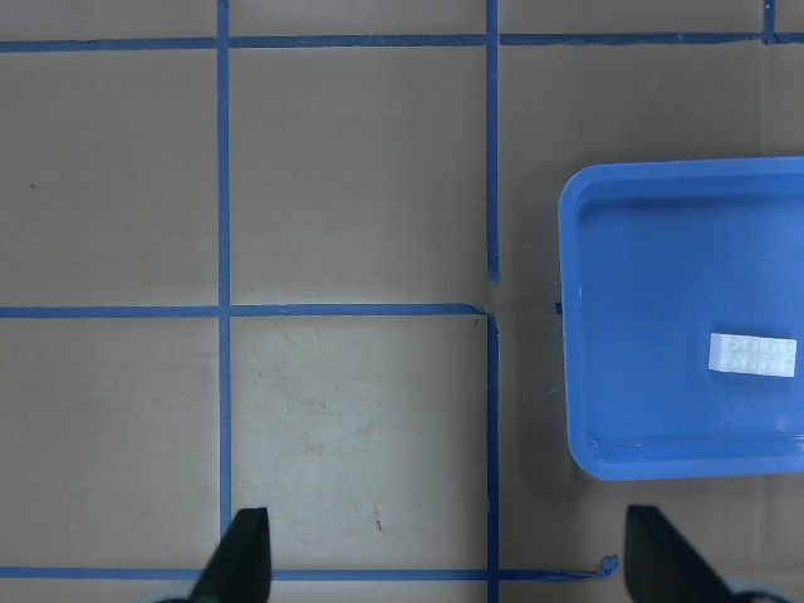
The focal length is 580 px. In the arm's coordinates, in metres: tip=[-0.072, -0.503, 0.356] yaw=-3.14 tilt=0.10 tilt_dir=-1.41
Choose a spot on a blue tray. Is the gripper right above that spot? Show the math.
Blue tray: at (682, 251)
Spot straight below the gripper: (425, 363)
Error right in the image: about 0.228 m
Error up in the image: about 0.099 m
Image right, in the arm's axes = (cos(yaw), sin(yaw)) = (cos(-3.14), sin(-3.14)) = (-1.000, -0.002)
Image up, in the arm's axes = (-sin(yaw), cos(yaw)) = (0.002, -1.000)
Move = error right * image right + error up * image up = 0.228 * (-1.000, -0.002) + 0.099 * (0.002, -1.000) = (-0.228, -0.099) m
Target = tip + move = (-0.072, -0.503) + (-0.228, -0.099) = (-0.300, -0.602) m
Length of the move = sqrt((-0.228)^2 + (-0.099)^2) = 0.249 m
Lined up (within 0.02 m)? 0.249 >= 0.02, so no
